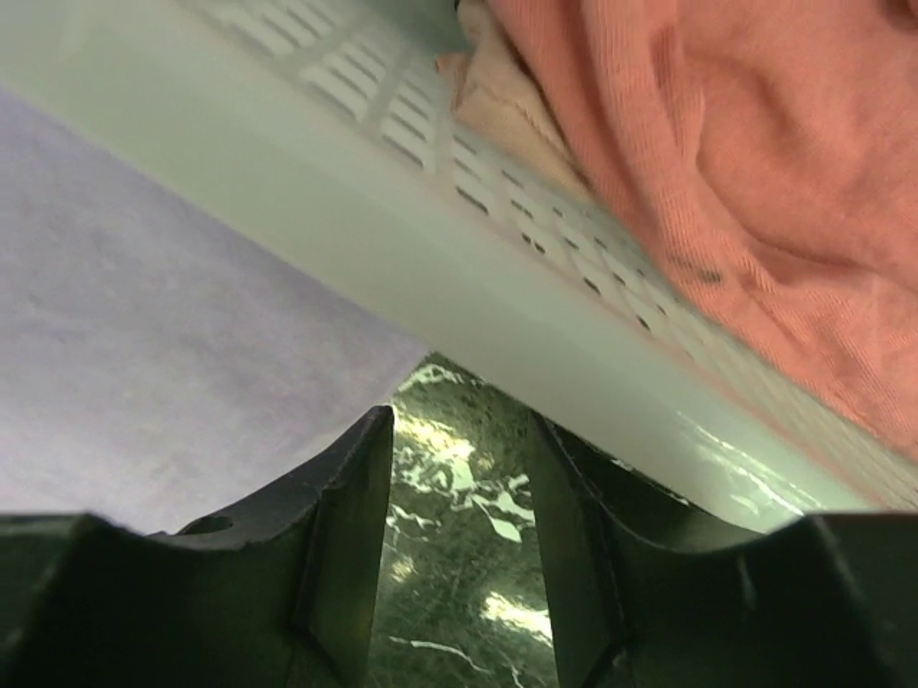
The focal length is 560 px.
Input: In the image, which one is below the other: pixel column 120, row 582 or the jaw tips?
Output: Pixel column 120, row 582.
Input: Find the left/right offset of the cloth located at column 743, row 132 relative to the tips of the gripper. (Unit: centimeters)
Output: Right by 6.4 centimeters.
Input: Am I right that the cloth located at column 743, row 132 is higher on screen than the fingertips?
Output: Yes.
